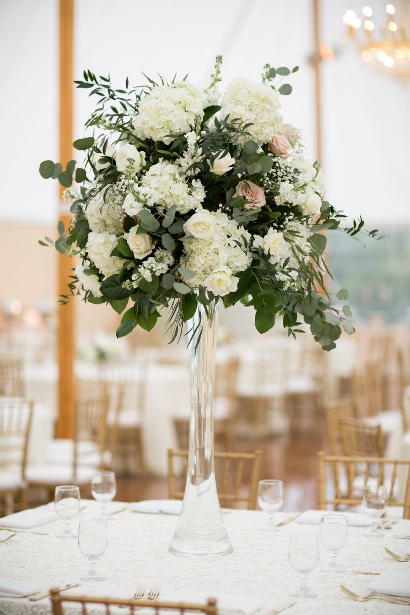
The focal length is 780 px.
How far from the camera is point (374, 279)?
45.9ft

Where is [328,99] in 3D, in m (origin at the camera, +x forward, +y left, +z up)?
(10.64, -1.69, 2.85)

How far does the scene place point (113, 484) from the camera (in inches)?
106

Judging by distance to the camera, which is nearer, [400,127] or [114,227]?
[114,227]

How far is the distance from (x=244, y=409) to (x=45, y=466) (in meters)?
4.10

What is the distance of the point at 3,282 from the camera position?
13.0 meters

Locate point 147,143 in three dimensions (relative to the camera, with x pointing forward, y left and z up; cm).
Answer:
(211, 16, 45)

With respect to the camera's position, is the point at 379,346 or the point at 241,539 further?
the point at 379,346

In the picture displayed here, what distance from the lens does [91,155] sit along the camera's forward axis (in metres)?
2.15

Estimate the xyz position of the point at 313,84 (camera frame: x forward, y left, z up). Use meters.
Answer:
(10.09, -1.42, 2.90)

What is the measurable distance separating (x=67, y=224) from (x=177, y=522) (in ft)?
13.0

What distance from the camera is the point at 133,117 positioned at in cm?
212

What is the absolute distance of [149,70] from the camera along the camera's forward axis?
8017mm

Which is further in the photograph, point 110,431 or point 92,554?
point 110,431

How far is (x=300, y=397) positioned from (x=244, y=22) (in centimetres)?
455

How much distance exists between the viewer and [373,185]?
35.3 feet

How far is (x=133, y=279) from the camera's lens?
197 centimetres

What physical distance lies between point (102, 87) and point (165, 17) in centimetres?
633

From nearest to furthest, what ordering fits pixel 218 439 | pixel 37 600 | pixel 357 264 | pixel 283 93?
pixel 37 600
pixel 283 93
pixel 218 439
pixel 357 264

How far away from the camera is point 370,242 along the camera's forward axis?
14.0 meters

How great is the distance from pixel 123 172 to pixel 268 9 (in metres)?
8.31

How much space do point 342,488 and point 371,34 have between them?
176 inches

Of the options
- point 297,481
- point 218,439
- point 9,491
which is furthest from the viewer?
point 218,439
